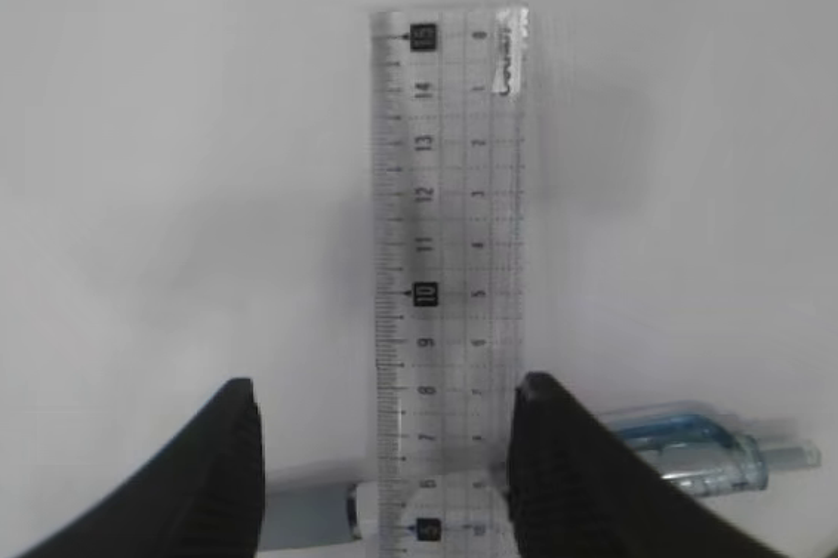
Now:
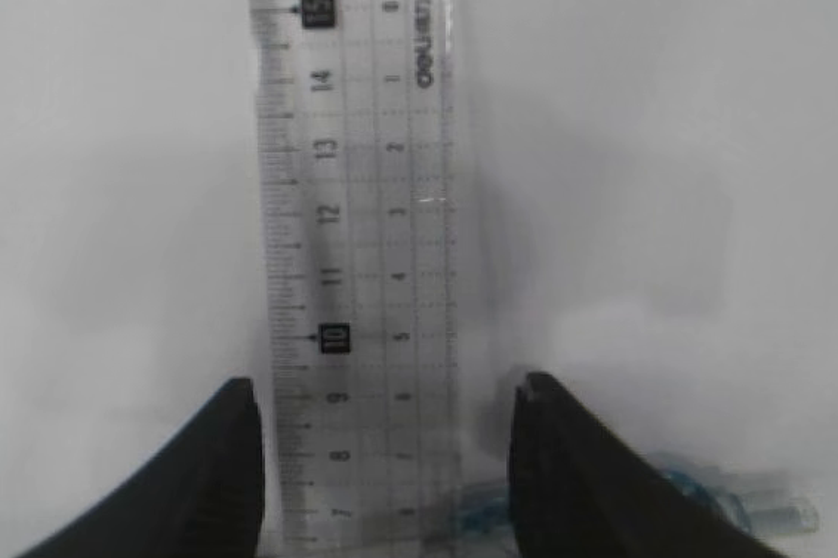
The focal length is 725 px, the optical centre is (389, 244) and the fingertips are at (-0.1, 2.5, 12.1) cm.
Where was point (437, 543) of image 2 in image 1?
[503, 466]
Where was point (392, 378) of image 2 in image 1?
[470, 327]
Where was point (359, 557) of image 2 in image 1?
[439, 475]
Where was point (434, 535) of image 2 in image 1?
[498, 459]
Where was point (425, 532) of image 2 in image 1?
[492, 456]
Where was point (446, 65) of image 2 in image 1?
[521, 80]
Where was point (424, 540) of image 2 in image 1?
[490, 463]
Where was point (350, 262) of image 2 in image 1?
[439, 233]
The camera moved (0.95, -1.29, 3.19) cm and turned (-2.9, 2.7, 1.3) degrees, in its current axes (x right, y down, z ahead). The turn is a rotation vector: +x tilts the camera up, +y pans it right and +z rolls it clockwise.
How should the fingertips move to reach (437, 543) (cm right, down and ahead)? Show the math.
In image 1: (503, 466)
Lens distortion: small
Corrected for the turn = (503, 466) rotated by (2.9, -2.7, -1.3) degrees = (471, 423)
Parallax in y = 423 - 543 = -120 px
Pixels from centre = 423 - 244 = 179 px
Depth = (focal length * move down - pixels from centre * move ahead) / parallax = (725 * (-1.29) - 179 * 3.19) / (-120) = (-935.25 - 571.01) / (-120) = -1506.26 / (-120) = 12.6 cm
Right of the camera = (x - centre x) * depth / focal length = (437 - 389) * 12.6 / 725 = 0.8 cm
Down from the camera = (y - centre y) * depth / focal length = (543 - 244) * 12.6 / 725 = 5.2 cm
Offset = (right, down, depth) - fingertips = (0.8, 5.2, 12.6) - (-0.1, 2.5, 12.1) = (0.9, 2.7, 0.5) cm
Between the fingers? no
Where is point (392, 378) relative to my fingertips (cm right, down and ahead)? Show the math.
In image 1: (470, 327)
Lens distortion: small
Corrected for the turn = (470, 327) rotated by (2.9, -2.7, -1.3) degrees = (437, 288)
Parallax in y = 288 - 378 = -90 px
Pixels from centre = 288 - 244 = 44 px
Depth = (focal length * move down - pixels from centre * move ahead) / parallax = (725 * (-1.29) - 44 * 3.19) / (-90) = (-935.25 - 140.36) / (-90) = -1075.61 / (-90) = 12.0 cm
Right of the camera = (x - centre x) * depth / focal length = (392 - 389) * 12.0 / 725 = 0.0 cm
Down from the camera = (y - centre y) * depth / focal length = (378 - 244) * 12.0 / 725 = 2.2 cm
Offset = (right, down, depth) - fingertips = (0.0, 2.2, 12.0) - (-0.1, 2.5, 12.1) = (0.1, -0.3, -0.1) cm
Between the fingers? yes
